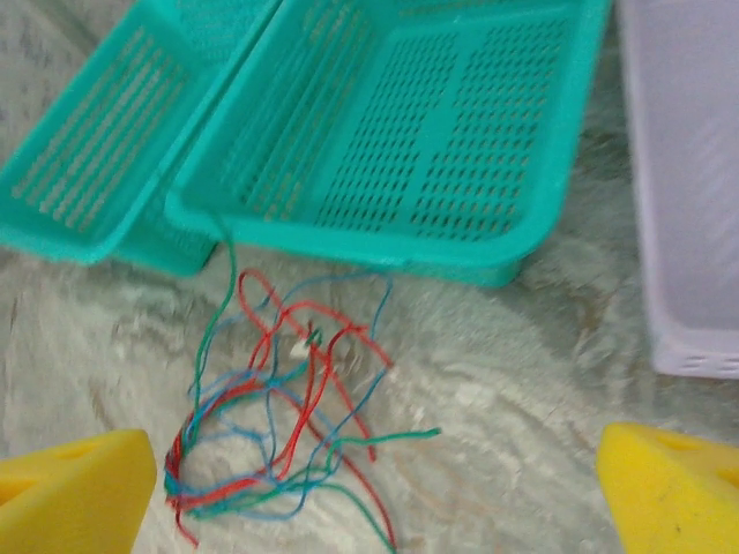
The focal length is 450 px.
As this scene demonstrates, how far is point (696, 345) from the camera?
172mm

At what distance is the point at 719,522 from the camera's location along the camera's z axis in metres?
0.064

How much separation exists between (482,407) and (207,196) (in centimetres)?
24.1

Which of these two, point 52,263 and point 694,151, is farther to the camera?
point 52,263

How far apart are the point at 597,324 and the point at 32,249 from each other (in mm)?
424

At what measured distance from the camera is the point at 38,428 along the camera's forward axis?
0.414 m

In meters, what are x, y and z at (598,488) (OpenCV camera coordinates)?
(0.117, 0.109, 0.230)

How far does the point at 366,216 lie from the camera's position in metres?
0.373

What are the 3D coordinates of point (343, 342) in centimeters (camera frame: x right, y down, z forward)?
(-2.0, 4.7, 33.0)

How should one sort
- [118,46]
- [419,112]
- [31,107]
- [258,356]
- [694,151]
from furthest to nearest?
1. [31,107]
2. [118,46]
3. [419,112]
4. [258,356]
5. [694,151]

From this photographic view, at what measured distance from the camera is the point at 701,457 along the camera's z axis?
2.89 inches

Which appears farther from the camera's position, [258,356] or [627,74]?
[258,356]

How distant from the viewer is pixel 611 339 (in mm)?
261

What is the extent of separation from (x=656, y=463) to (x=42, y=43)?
0.888m

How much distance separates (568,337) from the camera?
27.0cm

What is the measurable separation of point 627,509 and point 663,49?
371 mm

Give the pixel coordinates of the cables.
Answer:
[283, 404]

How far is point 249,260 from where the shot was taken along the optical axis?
40.8 centimetres
